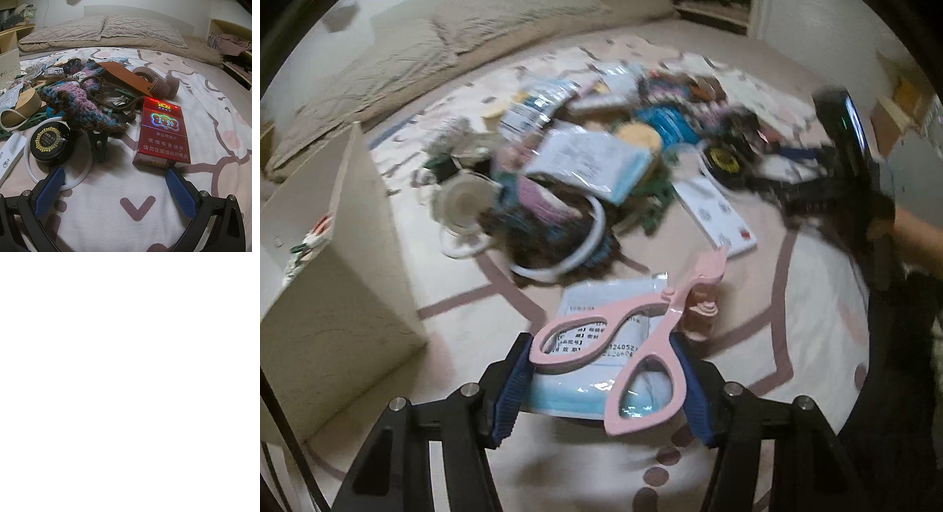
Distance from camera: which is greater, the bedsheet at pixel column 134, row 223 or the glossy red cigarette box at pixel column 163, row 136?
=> glossy red cigarette box
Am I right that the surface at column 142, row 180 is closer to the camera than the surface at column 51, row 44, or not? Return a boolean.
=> True
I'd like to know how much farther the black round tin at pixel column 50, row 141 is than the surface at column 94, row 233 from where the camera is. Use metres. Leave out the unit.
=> 0.040
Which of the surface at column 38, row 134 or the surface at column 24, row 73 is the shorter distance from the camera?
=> surface at column 38, row 134
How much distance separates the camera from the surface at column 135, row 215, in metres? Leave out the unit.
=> 0.073
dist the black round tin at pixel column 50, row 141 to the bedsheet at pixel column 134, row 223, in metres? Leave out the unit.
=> 0.104
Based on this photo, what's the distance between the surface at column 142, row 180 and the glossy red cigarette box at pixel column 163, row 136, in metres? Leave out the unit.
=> 0.046
